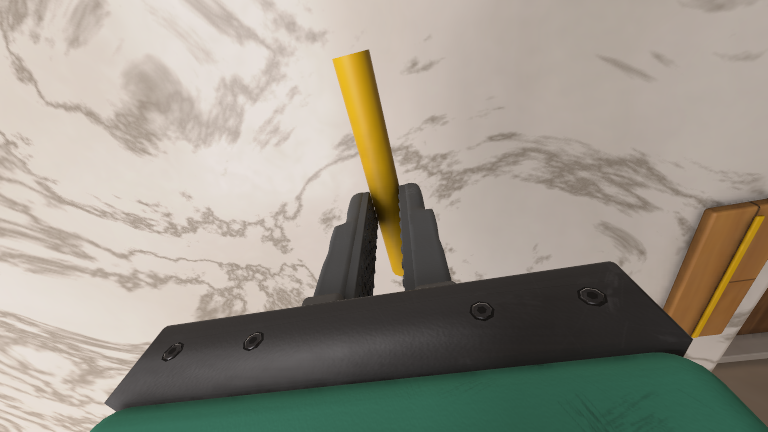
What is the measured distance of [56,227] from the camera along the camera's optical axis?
36.1 centimetres

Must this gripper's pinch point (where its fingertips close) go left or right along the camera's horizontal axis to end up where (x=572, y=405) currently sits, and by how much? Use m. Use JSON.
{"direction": "right", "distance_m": 0.024}

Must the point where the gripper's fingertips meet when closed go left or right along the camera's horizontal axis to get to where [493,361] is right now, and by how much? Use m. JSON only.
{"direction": "right", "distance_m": 0.017}

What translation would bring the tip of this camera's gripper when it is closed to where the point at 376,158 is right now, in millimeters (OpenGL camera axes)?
(-6, 21, 19)

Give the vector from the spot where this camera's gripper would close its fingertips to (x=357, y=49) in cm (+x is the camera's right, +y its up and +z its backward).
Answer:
(-2.6, 14.3, -10.0)

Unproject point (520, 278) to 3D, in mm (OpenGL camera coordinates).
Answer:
(30, -14, -62)

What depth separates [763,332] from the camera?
5.323 ft

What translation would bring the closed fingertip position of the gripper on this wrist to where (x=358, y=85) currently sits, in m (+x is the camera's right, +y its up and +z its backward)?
(-0.013, 0.048, 0.036)

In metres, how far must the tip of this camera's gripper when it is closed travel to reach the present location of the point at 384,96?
0.163

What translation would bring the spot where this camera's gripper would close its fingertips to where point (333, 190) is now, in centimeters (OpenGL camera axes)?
(-6.1, 2.3, -17.4)

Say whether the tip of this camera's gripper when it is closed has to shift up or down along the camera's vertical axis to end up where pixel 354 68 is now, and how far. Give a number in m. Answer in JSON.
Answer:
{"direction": "up", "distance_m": 0.053}

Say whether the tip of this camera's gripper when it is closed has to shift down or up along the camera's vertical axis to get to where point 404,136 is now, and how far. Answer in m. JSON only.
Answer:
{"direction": "up", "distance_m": 0.076}

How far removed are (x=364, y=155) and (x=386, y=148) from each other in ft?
0.036

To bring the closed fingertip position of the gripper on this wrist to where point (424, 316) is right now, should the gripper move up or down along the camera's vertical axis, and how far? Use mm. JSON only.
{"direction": "down", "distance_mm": 27}

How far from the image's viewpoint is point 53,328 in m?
0.470

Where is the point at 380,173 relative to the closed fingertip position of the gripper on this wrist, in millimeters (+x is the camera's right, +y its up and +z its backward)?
(-4, 14, 15)

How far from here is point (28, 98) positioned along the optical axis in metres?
0.279

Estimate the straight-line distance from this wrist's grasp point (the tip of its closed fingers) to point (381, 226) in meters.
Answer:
0.014

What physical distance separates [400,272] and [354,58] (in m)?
0.115
